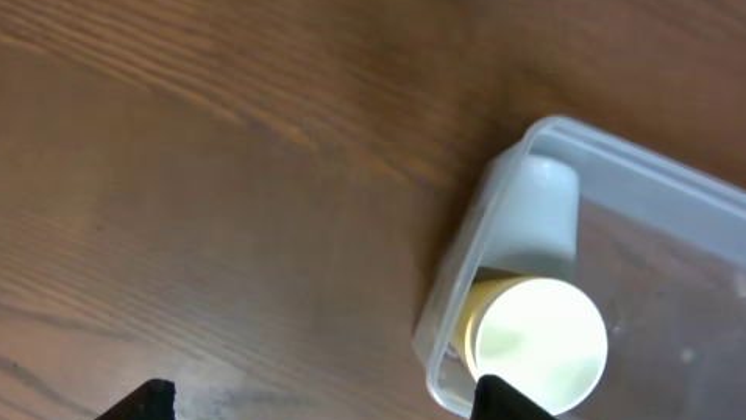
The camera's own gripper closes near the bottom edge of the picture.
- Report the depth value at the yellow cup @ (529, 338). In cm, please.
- roughly 28.8 centimetres
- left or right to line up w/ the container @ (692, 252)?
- right
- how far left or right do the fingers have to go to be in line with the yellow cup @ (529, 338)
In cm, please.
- 12.4 centimetres to the right
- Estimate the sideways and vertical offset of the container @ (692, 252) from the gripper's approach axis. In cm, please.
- 29.9 centimetres to the right, 12.2 centimetres down
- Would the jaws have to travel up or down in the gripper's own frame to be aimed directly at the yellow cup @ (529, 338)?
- down
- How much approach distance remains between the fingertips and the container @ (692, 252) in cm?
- roughly 27.6 centimetres
